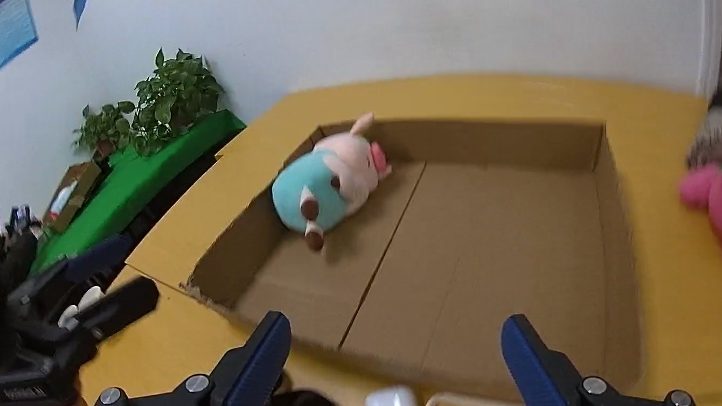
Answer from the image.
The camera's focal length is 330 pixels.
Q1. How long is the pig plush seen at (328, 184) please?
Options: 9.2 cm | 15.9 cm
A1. 15.9 cm

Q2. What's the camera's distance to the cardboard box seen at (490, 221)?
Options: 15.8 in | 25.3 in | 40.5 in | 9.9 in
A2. 15.8 in

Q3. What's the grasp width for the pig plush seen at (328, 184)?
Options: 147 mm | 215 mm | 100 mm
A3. 100 mm

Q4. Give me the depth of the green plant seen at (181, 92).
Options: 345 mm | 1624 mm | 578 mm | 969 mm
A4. 969 mm

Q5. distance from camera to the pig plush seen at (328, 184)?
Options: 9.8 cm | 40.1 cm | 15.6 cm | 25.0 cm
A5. 40.1 cm

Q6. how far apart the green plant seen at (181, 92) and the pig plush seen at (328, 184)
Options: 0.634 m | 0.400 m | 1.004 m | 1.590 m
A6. 1.004 m

